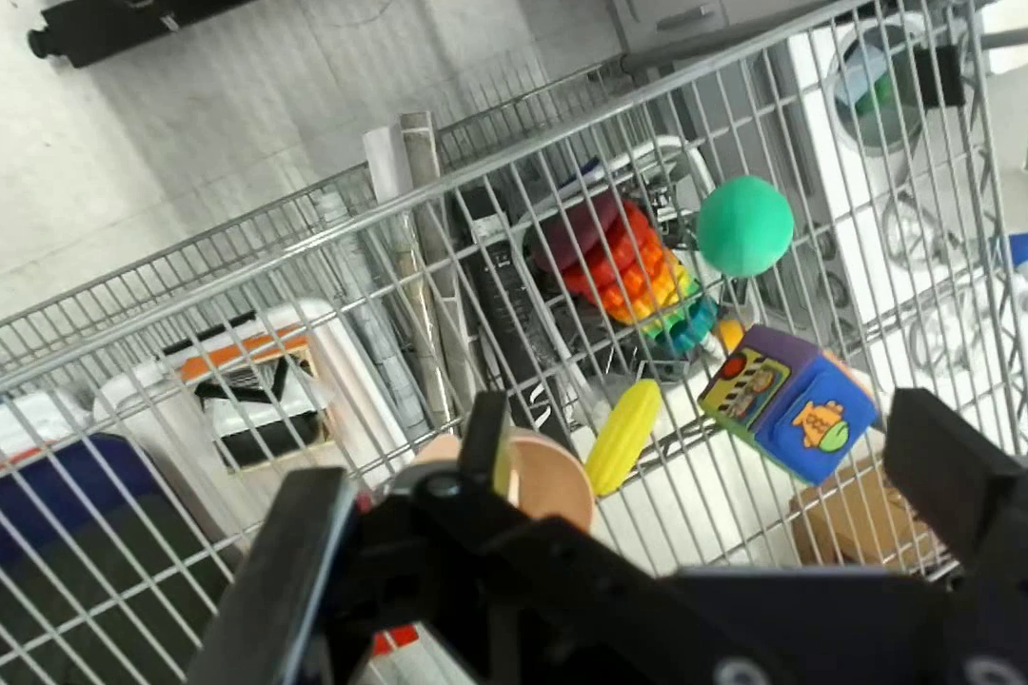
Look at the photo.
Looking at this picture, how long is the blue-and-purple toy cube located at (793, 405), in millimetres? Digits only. 113
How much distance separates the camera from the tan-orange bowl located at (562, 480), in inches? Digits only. 18.7
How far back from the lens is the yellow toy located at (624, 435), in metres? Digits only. 0.495
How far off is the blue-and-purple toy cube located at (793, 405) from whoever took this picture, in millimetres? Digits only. 481
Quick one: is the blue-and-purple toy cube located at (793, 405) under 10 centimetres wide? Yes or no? Yes
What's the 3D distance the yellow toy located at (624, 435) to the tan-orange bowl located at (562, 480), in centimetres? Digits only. 5.6
